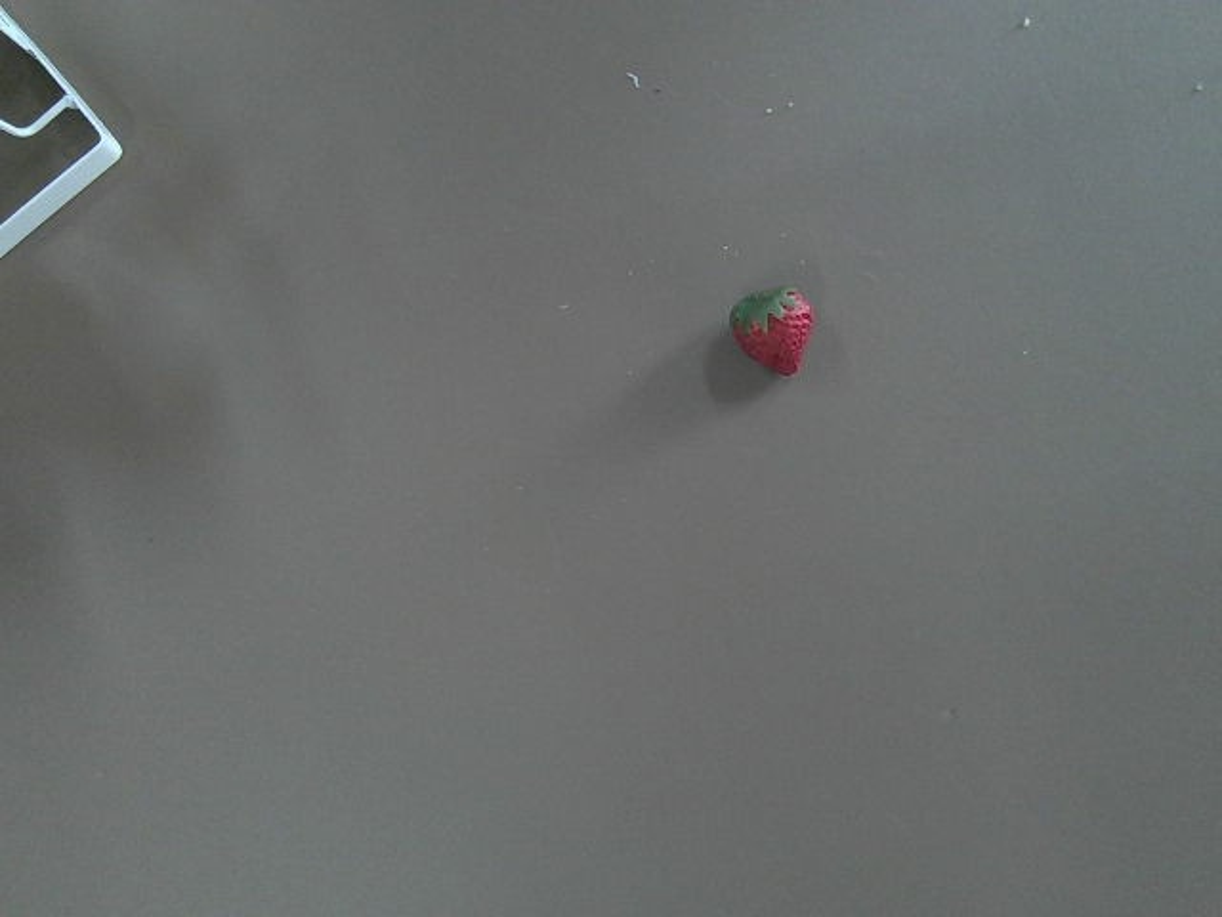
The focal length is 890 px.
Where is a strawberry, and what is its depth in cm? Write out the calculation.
Location: (774, 319)
Edges: (731, 312), (809, 338)
Size in the image = √((809 - 731)² + (338 - 312)²) = 82 px
Actual size ≈ 3.3 cm
Depth = focal length × actual size / size in the image = 890 × 3.3 / 82 = 35.8 cm
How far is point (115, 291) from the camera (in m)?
0.38
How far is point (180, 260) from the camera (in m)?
0.38
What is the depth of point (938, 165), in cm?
38.6
